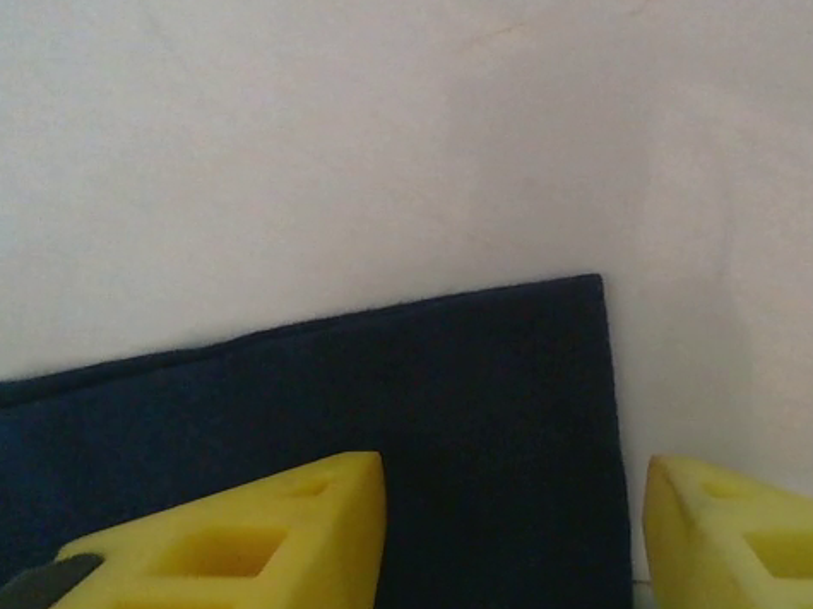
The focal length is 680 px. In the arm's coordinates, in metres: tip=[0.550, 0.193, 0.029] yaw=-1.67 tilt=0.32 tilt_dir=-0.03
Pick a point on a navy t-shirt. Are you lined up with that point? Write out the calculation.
Navy t-shirt: at (391, 418)
Spot straight below the gripper: (517, 468)
Error right in the picture ≈ -0.019 m
Error up in the picture ≈ 0.007 m
Picture right, in the arm's axes = (cos(yaw), sin(yaw)) = (cos(-1.67), sin(-1.67)) = (-0.099, -0.995)
Picture up, in the arm's axes = (-sin(yaw), cos(yaw)) = (0.995, -0.099)
Move = error right × picture right + error up × picture up = -0.019 × (-0.099, -0.995) + 0.007 × (0.995, -0.099) = (0.009, 0.018) m
Goal = tip + move = (0.550, 0.193) + (0.009, 0.018) = (0.559, 0.211) m
Length of the move = √(0.009² + 0.018²) = 0.02012 m
Lined up (within 0.02 m)? 0.02012 ≥ 0.02, so no
